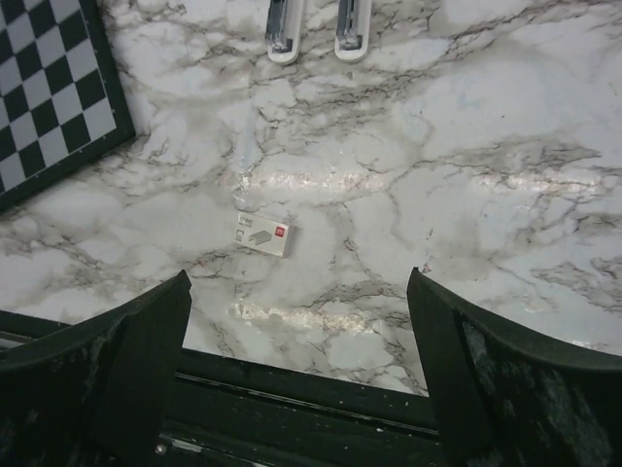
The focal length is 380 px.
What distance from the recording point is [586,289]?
286mm

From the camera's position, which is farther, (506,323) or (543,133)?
(543,133)

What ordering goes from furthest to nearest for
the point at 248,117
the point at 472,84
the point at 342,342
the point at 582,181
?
the point at 248,117 > the point at 342,342 > the point at 472,84 > the point at 582,181

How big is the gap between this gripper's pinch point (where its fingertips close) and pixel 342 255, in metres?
0.20

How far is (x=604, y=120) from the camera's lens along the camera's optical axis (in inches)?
11.09

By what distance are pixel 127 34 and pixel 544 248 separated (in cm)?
46.6

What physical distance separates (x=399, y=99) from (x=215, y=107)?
0.18 metres

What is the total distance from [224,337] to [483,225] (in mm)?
264

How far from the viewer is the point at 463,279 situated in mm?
313

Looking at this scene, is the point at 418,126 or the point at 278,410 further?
the point at 278,410

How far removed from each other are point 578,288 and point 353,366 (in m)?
0.19

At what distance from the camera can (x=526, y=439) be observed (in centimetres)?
6.9

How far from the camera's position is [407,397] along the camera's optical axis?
0.33 m

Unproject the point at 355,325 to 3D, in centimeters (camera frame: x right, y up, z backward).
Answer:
(3.7, -8.0, -34.1)

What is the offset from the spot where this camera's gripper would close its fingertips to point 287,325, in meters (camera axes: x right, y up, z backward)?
(-0.019, -0.065, -0.213)

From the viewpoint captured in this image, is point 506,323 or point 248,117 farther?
point 248,117

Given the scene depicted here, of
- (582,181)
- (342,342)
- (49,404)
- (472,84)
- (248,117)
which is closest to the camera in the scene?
(49,404)

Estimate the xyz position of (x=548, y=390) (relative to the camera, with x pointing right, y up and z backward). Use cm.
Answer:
(3.8, -2.5, -6.2)

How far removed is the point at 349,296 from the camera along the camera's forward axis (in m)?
0.34

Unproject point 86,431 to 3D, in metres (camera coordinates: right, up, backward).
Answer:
(-0.049, -0.043, -0.082)

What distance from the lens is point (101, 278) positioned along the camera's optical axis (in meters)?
0.43

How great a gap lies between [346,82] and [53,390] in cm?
32.7

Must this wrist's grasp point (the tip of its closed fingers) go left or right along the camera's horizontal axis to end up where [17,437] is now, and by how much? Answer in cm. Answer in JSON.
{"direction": "left", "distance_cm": 4.4}

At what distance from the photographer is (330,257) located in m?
0.35

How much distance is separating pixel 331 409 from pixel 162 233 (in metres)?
0.25

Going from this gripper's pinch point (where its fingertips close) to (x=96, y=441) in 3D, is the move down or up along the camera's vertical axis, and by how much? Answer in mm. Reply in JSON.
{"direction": "down", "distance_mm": 27}

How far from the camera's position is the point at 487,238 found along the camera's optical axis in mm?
307
